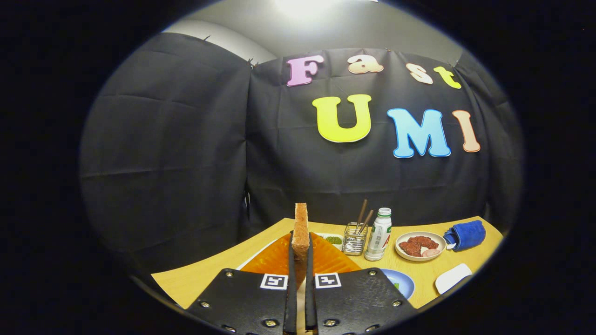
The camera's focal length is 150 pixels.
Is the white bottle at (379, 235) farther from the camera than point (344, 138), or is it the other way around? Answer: Point (344, 138)
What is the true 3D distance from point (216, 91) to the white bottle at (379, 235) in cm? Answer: Approximately 102.9 centimetres
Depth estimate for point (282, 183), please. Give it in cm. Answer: Approximately 79.1 centimetres
